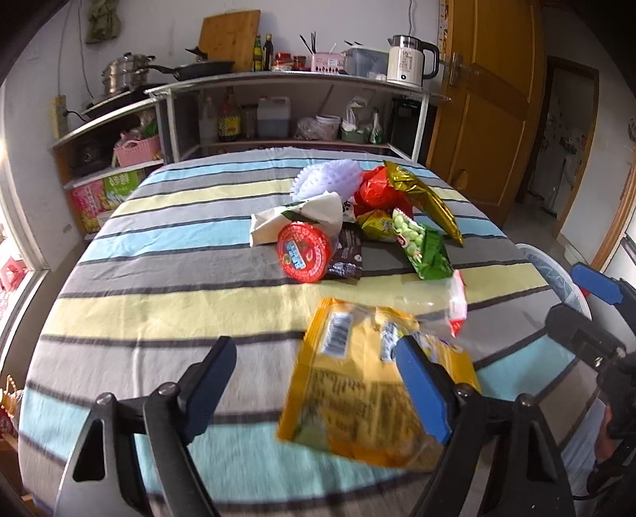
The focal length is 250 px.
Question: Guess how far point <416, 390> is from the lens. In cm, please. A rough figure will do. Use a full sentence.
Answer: Point <416, 390> sits 9 cm from the camera.

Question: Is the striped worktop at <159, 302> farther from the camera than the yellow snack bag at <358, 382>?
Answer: Yes

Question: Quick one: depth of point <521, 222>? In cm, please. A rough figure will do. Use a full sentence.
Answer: From where the picture was taken, point <521, 222> is about 161 cm away.

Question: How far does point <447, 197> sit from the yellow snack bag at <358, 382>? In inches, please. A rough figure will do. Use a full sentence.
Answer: Point <447, 197> lies at a distance from the yellow snack bag at <358, 382> of about 14 in.

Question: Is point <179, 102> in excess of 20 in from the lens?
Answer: Yes

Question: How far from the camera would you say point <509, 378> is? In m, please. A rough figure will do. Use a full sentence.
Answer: From where the picture was taken, point <509, 378> is about 0.13 m away.

